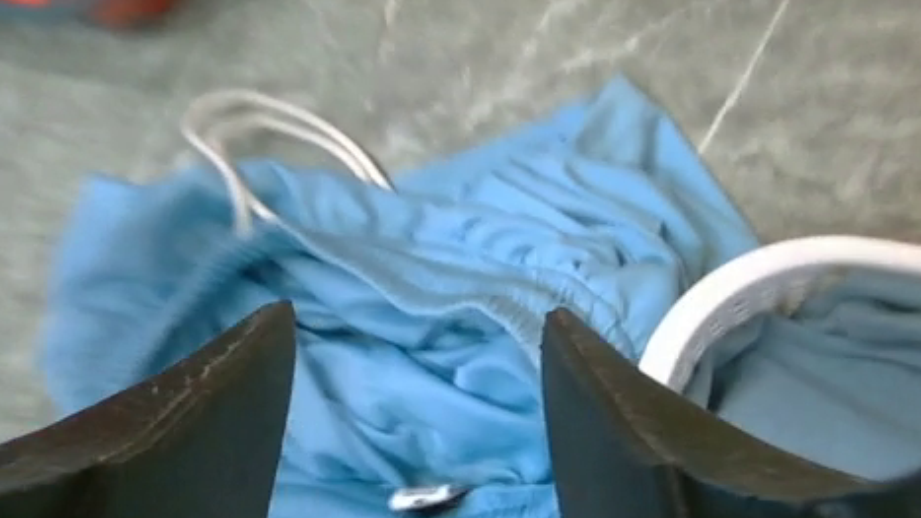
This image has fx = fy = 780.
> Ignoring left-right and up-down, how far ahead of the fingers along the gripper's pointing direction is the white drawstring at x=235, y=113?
268mm.
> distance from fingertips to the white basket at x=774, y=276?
183mm.
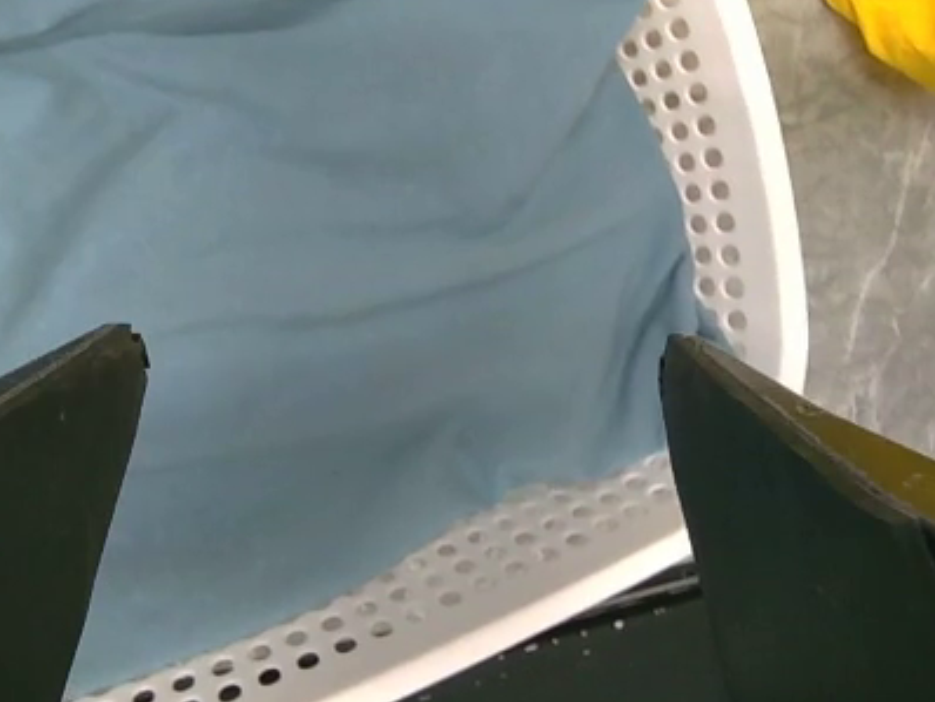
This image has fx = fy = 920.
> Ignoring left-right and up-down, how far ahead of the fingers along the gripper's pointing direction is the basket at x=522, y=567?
25mm.
